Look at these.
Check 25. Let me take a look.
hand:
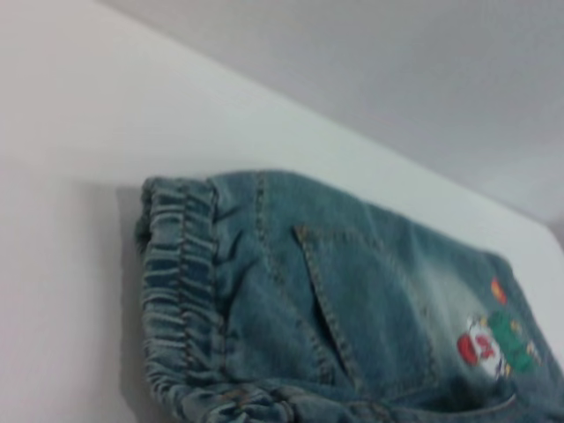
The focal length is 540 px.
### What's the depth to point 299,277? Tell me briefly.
From the lens, point 299,277 is about 36.9 cm away.

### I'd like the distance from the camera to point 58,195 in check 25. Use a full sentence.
From the look of it, point 58,195 in check 25 is 28.1 cm from the camera.

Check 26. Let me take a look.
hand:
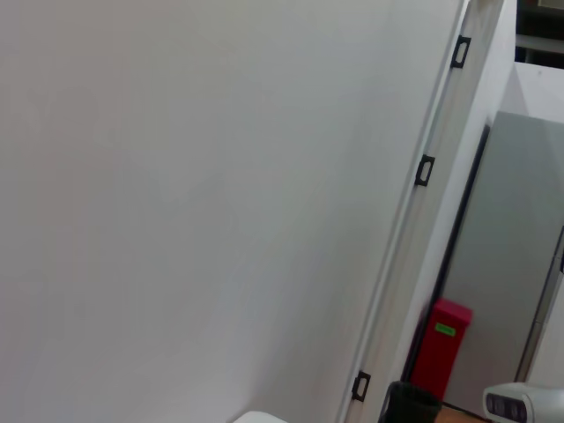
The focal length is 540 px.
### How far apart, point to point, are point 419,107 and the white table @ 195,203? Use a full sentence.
distance from point 419,107 to the white table @ 195,203 is roughly 75.4 cm

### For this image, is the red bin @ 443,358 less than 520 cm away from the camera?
yep

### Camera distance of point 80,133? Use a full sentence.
The distance from the camera to point 80,133 comes out to 35.3 cm.

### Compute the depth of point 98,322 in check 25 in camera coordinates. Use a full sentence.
Relative to the camera, point 98,322 in check 25 sits at a depth of 26.2 cm.

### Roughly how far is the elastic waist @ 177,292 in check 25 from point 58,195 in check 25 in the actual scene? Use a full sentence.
The elastic waist @ 177,292 in check 25 and point 58,195 in check 25 sit about 8.0 cm from each other.

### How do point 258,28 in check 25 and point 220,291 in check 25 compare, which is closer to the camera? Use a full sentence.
When point 258,28 in check 25 and point 220,291 in check 25 are compared by distance to the camera, the closer is point 220,291 in check 25.

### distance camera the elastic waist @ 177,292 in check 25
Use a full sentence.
The distance from the camera to the elastic waist @ 177,292 in check 25 is 27.6 cm.

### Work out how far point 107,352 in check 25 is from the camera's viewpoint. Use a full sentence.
The estimated depth of point 107,352 in check 25 from the camera is 25.8 cm.

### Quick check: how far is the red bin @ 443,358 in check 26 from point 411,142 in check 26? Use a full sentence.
distance from the red bin @ 443,358 in check 26 to point 411,142 in check 26 is roughly 159.9 cm

